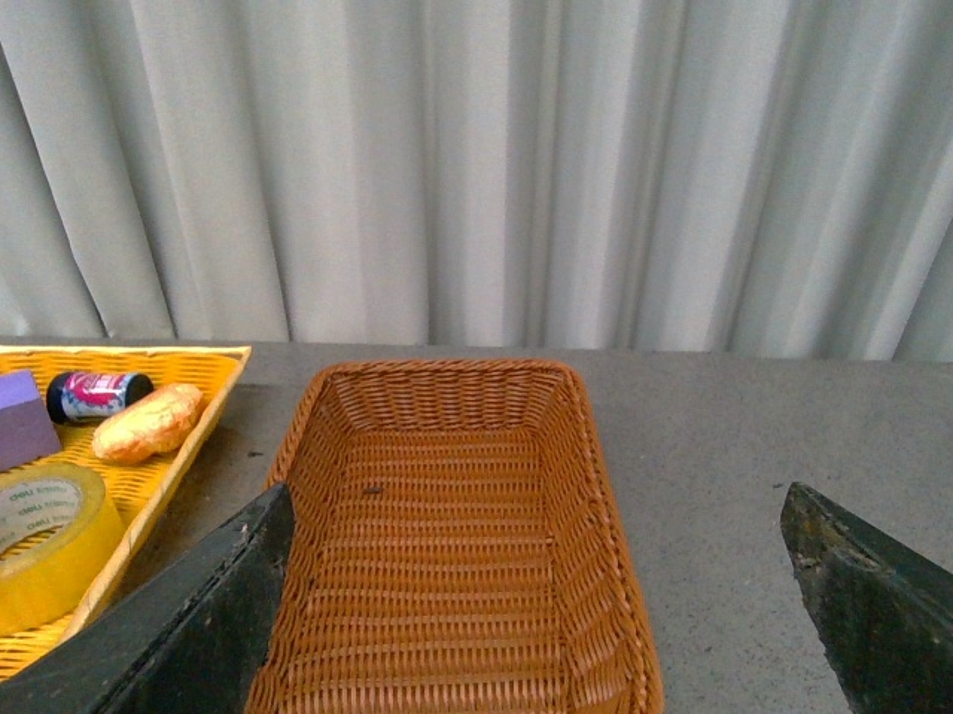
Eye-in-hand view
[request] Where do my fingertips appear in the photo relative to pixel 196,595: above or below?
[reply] Above.
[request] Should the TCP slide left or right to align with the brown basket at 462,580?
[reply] Left.
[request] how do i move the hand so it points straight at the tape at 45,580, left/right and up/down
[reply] Left 28.1 cm, down 23.4 cm.
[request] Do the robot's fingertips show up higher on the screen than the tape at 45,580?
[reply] Yes.
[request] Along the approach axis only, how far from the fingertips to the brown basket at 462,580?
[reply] Approx. 20.3 cm.
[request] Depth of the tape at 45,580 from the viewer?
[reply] Approx. 37.0 cm.
